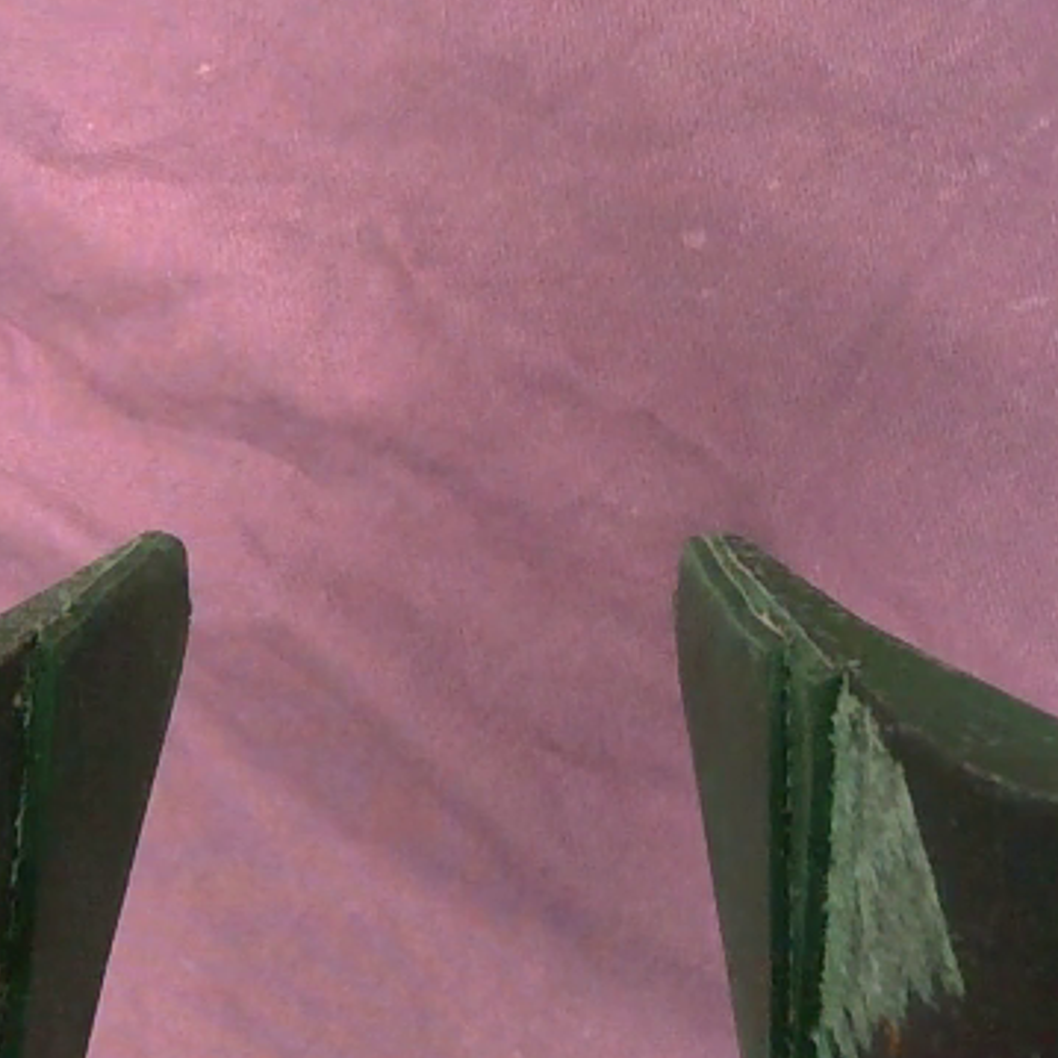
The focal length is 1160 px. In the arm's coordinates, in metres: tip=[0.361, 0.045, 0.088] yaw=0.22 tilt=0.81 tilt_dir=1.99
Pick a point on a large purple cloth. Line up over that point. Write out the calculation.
Large purple cloth: pixel (440, 160)
Spot straight below the gripper: (516, 481)
Offset right in the picture ≈ -0.015 m
Offset up in the picture ≈ 0.059 m
Picture right, in the arm's axes = (cos(yaw), sin(yaw)) = (cos(0.22), sin(0.22)) = (0.976, 0.218)
Picture up, in the arm's axes = (-sin(yaw), cos(yaw)) = (-0.218, 0.976)
Move = offset right * picture right + offset up * picture up = -0.015 * (0.976, 0.218) + 0.059 * (-0.218, 0.976) = (-0.028, 0.054) m
New position = tip + move = (0.361, 0.045) + (-0.028, 0.054) = (0.333, 0.099) m
Length of the move = sqrt((-0.028)^2 + 0.054^2) = 0.061 m
Lined up before the move (within 0.02 m)? 0.061 >= 0.02, so no
